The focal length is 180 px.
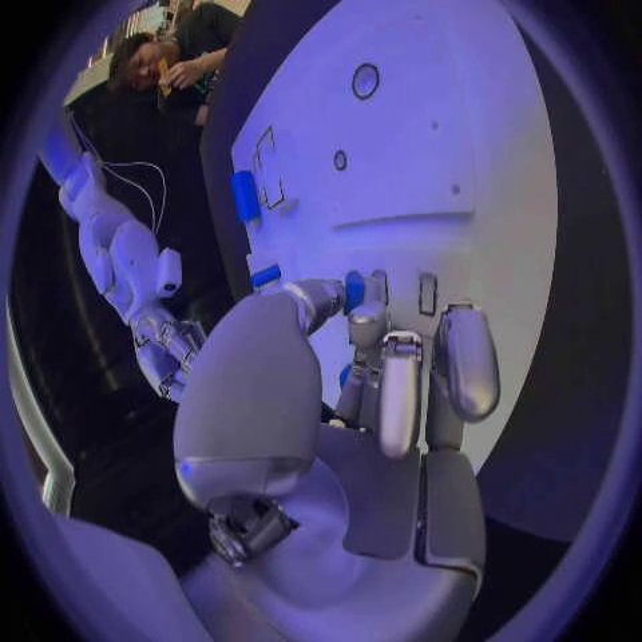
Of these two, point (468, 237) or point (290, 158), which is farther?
point (290, 158)

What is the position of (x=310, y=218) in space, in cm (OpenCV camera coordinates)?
(-1.1, -7.3, 15.3)

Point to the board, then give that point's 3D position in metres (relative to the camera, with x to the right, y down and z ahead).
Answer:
[428,134], at (0.056, -0.080, 0.068)

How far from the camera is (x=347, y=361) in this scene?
0.637 feet

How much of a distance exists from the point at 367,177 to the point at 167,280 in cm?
24.9

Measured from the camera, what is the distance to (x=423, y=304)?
0.358ft

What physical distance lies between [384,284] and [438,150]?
0.076 meters

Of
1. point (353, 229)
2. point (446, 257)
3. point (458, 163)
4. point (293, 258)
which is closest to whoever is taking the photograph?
point (458, 163)

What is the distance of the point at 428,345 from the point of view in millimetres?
115

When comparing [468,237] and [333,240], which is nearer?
[468,237]

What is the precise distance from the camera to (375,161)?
95 millimetres

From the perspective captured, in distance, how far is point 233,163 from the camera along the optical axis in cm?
22.6

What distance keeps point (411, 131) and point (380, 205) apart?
0.042m

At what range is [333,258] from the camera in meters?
0.152

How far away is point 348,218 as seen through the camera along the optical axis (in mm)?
125

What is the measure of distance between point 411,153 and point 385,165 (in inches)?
0.67

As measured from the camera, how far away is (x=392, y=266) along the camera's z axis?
11.6cm

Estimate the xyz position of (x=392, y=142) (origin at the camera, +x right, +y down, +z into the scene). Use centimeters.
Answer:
(4.0, -8.4, 8.3)
